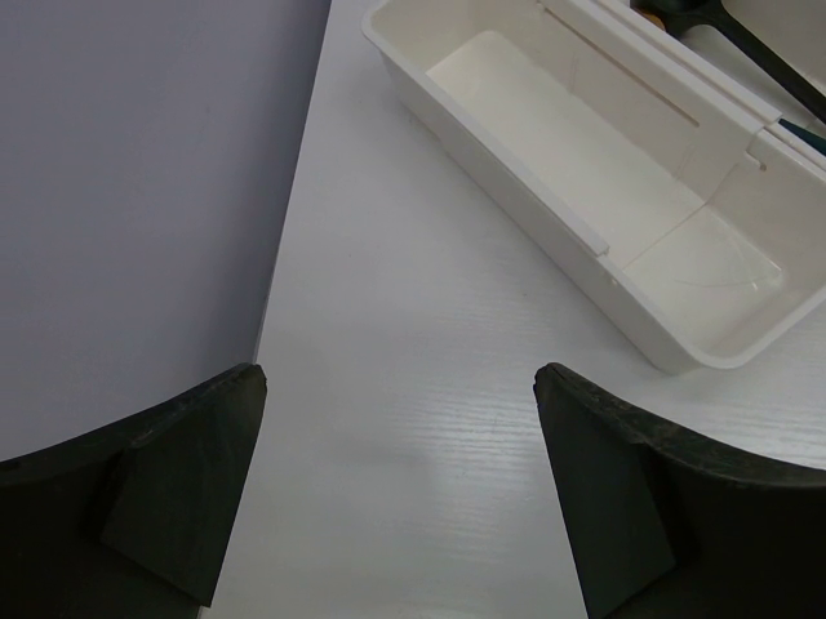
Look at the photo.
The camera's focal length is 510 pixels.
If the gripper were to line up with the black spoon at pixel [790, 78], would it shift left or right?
right

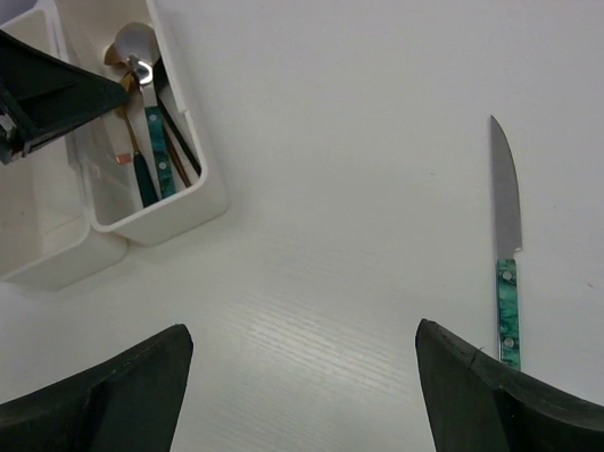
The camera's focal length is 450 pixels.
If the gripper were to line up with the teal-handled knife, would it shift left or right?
right

